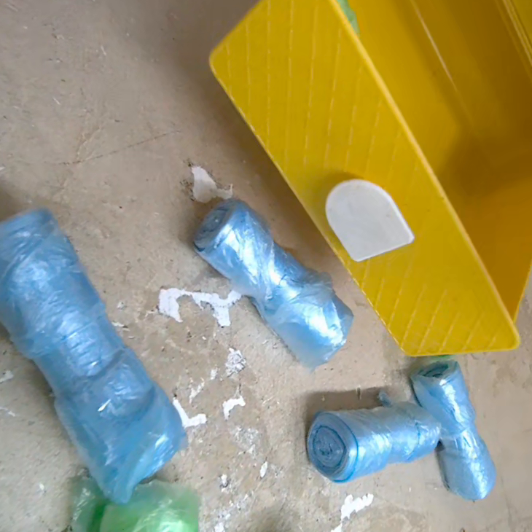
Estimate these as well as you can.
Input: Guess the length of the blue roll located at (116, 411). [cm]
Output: 10.4 cm
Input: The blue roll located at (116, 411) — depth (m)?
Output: 0.189 m
